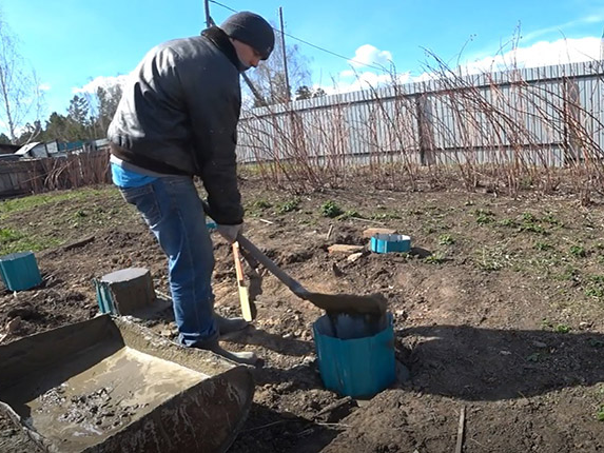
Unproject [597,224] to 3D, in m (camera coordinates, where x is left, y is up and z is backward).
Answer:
(-2.46, 0.01, -4.25)

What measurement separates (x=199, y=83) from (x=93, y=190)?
1022 cm

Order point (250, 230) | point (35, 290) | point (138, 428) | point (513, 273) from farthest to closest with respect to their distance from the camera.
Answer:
point (250, 230) → point (35, 290) → point (513, 273) → point (138, 428)

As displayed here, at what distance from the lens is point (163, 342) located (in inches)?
95.2

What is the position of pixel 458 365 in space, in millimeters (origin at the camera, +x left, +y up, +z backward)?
(-751, -667, -2453)

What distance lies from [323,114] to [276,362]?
6.13 meters

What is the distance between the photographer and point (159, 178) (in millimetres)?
2324

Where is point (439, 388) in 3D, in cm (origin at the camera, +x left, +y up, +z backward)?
(-62, -73, -229)

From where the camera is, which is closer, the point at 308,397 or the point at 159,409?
the point at 159,409

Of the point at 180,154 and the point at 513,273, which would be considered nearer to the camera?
the point at 180,154

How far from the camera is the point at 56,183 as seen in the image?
12902mm

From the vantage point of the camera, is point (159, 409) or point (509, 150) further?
point (509, 150)

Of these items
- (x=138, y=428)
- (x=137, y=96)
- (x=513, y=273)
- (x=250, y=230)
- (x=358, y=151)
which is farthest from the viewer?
(x=358, y=151)

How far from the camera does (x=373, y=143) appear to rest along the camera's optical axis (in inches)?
292

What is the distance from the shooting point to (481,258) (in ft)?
12.2

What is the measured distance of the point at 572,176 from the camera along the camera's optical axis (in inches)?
201

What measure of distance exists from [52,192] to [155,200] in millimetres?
11562

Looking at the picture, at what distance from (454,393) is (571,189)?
415 cm

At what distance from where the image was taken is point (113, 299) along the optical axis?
3443mm

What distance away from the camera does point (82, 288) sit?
446 centimetres

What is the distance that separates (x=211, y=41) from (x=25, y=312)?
2615 mm

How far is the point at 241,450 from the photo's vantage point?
2.02m

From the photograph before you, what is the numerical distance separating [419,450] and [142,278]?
2.27 meters
